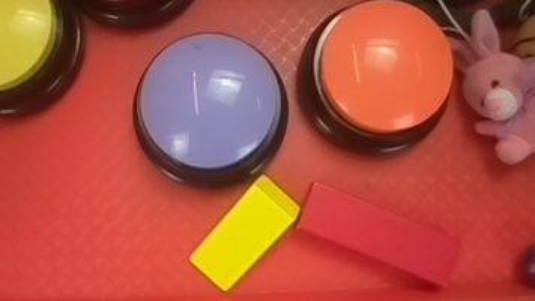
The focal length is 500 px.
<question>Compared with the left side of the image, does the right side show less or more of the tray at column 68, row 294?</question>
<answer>less</answer>
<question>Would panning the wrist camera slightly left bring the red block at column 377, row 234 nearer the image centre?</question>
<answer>no</answer>
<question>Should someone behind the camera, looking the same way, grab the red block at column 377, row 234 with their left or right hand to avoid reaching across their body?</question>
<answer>right</answer>
